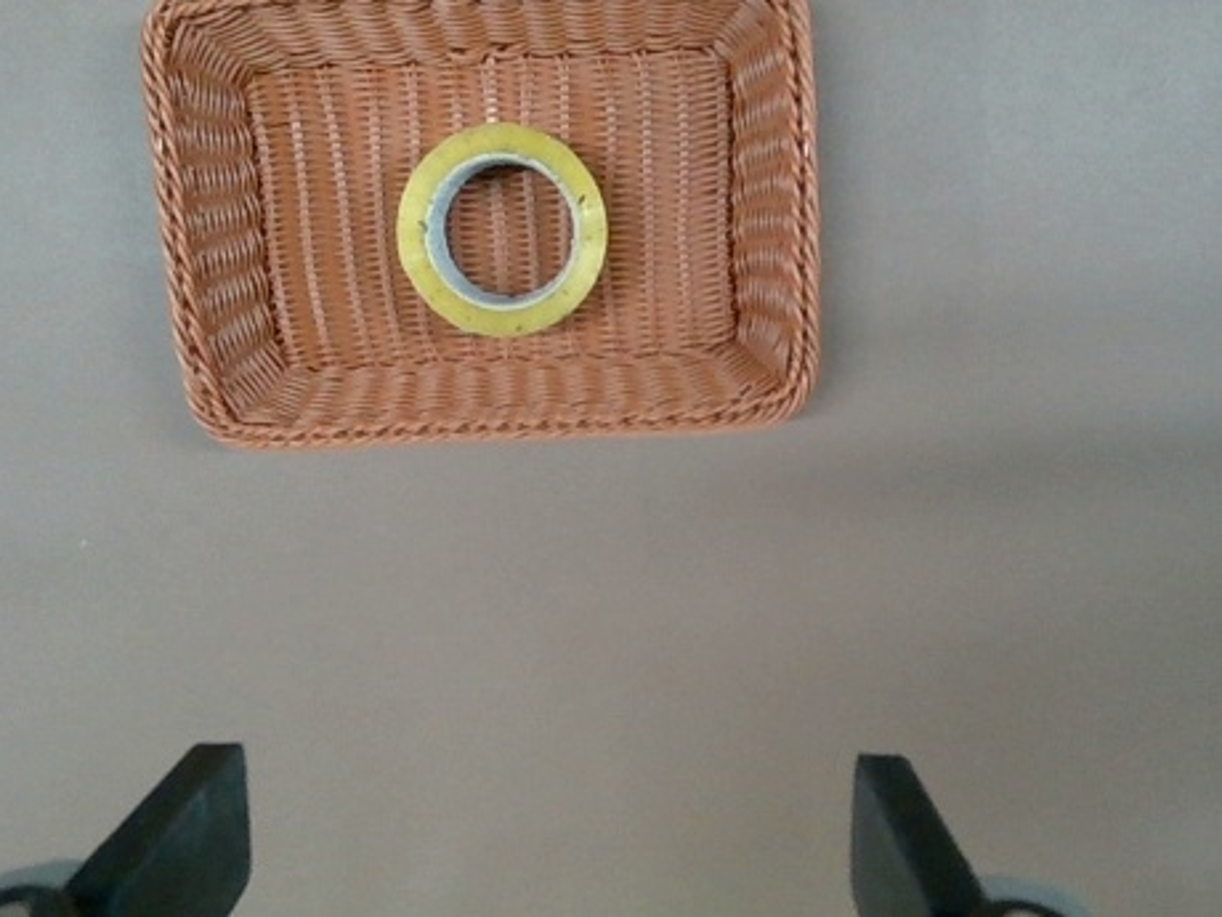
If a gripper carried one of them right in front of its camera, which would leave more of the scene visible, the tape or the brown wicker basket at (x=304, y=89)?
The tape.
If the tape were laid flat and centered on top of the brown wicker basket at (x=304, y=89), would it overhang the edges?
No.
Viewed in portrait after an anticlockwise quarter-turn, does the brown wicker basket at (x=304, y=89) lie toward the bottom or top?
Bottom.
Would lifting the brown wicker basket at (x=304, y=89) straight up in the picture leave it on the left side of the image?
Yes.
